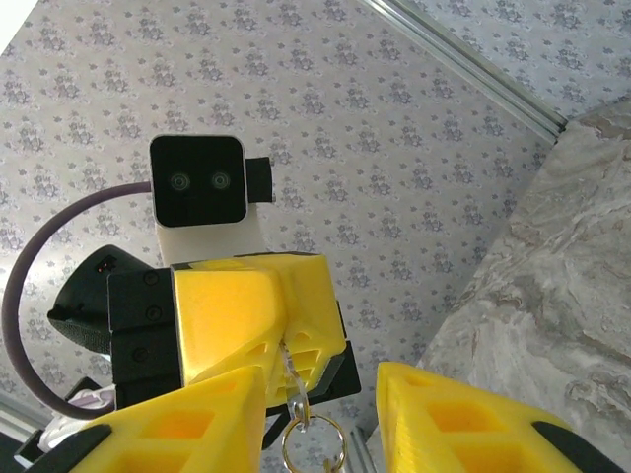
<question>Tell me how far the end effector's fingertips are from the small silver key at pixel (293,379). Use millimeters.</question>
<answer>15 millimeters</answer>
